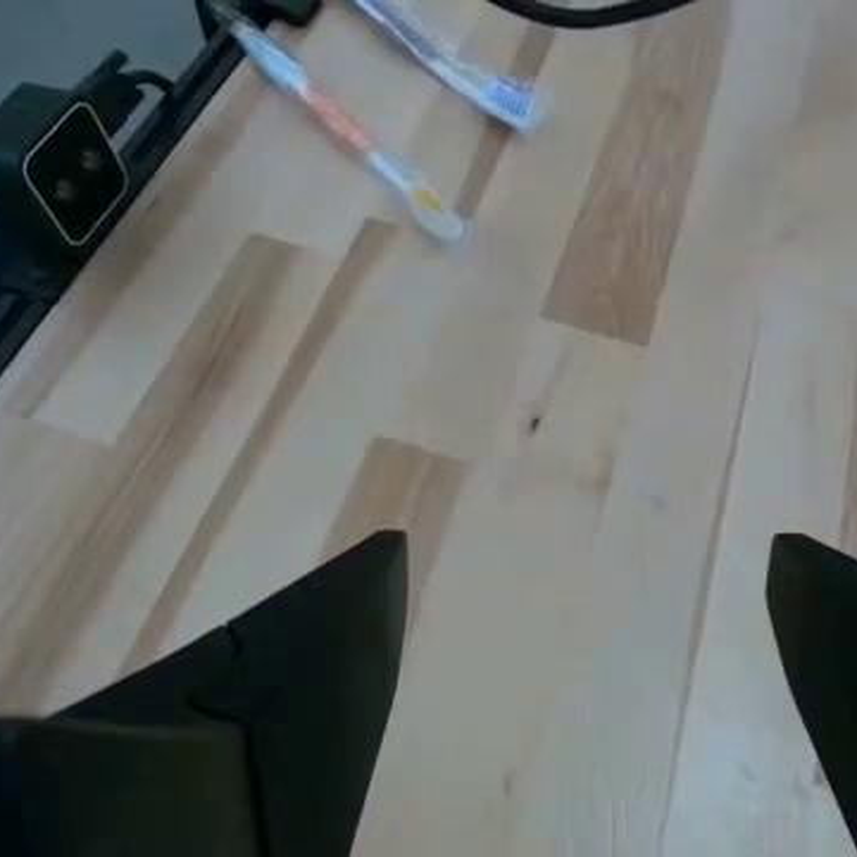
The toothbrushes @ (346, 132): lateral and vertical shift needed to align the TCP? -> It needs 92 mm left and 61 mm up.
Along the line the hand is pointing, how far ahead of the fingertips does the toothbrushes @ (346, 132) lie? -> 296 mm ahead.
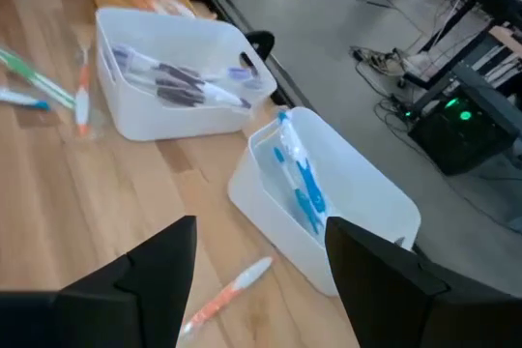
Along the line the hand is pointing, how far ahead of the fingertips does the angled white bin @ (347, 209) lie? -> 275 mm ahead.
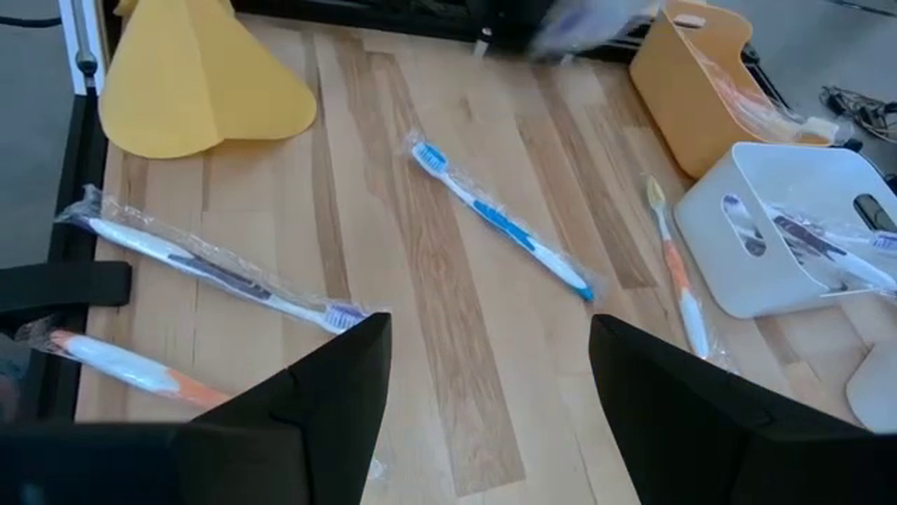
Along the line the hand is pointing, how far ahead of the fingertips does the orange-tipped toothbrush @ (125, 366) lie? -> 100 mm ahead.
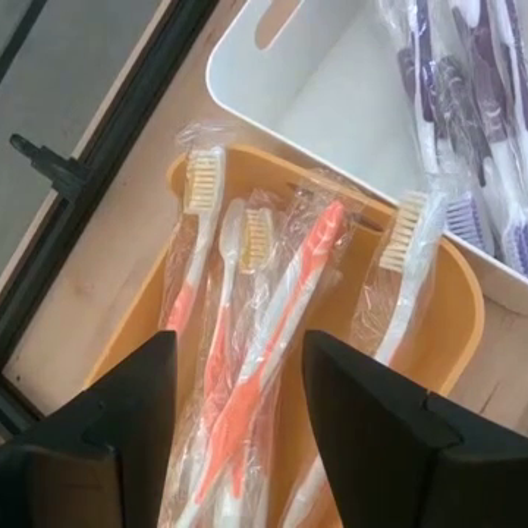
Along the line the hand is pointing, how far ahead of the fingertips does the orange bin @ (465, 299) lie? -> 52 mm ahead.
